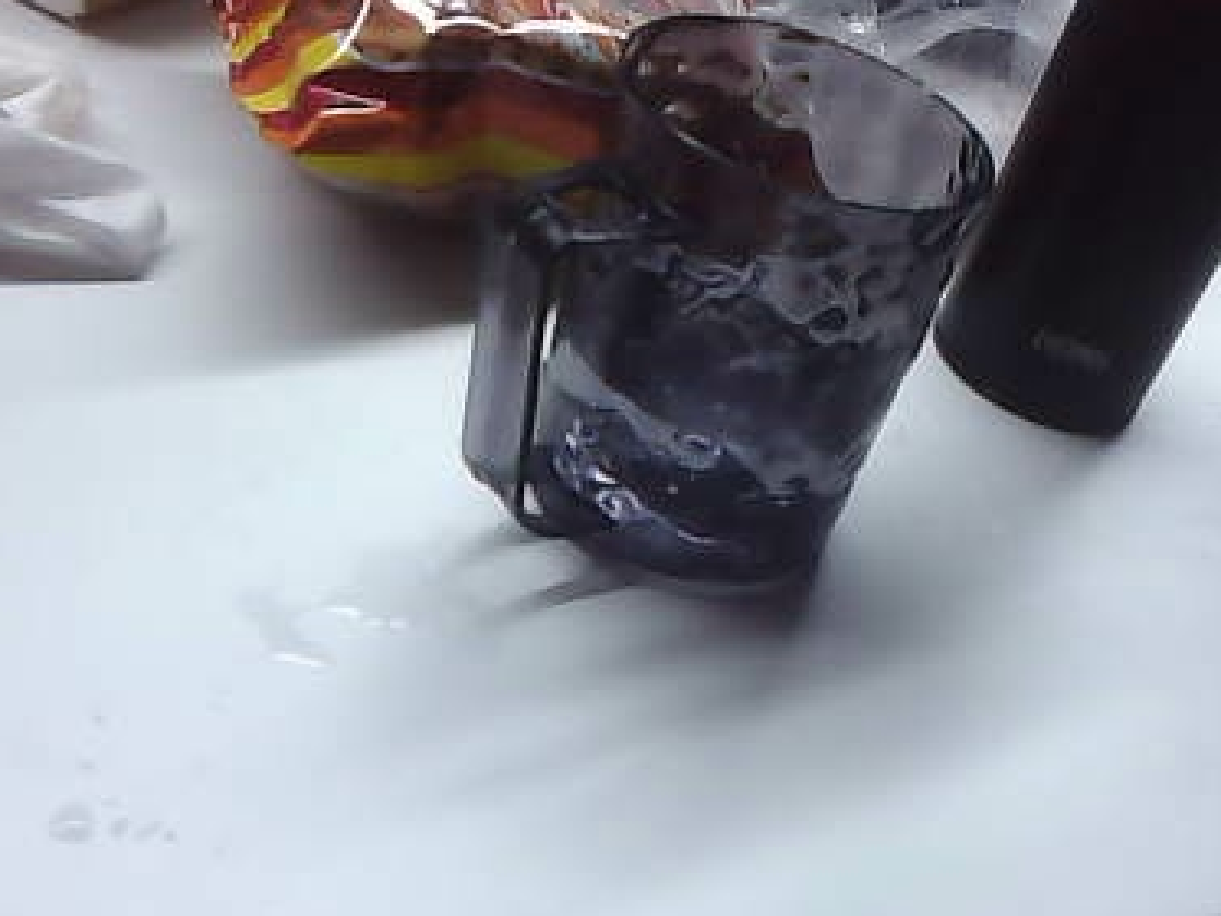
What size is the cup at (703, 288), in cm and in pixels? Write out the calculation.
True size ≈ 11.9 cm
Edges: (582, 544), (822, 38)
Size in the image = √((822 − 582)² + (544 − 38)²) = 560 px
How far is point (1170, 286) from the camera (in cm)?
39.2
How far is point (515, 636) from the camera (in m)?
0.294
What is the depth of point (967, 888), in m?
0.279
